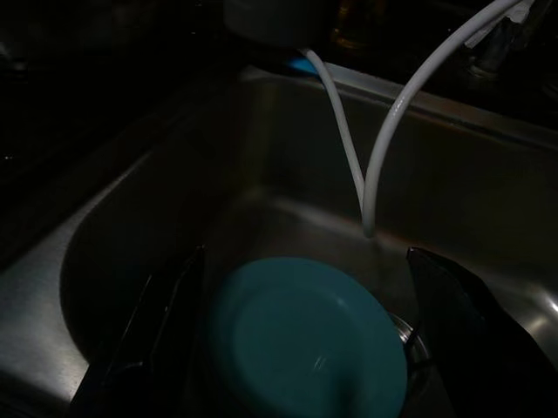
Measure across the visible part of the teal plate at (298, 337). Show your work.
True size: about 21.5 cm
Opposite edges: (207, 337), (398, 337)
Size in the image = 398 - 207 = 191 px
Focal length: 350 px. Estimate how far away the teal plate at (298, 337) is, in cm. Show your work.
Depth = focal length * true size / size in the image = 350 * 21.5 / 191 = 39.4 cm
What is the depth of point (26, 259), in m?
0.174
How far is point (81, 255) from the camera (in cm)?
20.2
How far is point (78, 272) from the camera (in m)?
0.196
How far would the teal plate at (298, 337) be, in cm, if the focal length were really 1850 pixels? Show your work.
Depth = focal length * true size / size in the image = 1850 * 21.5 / 191 = 208.2 cm
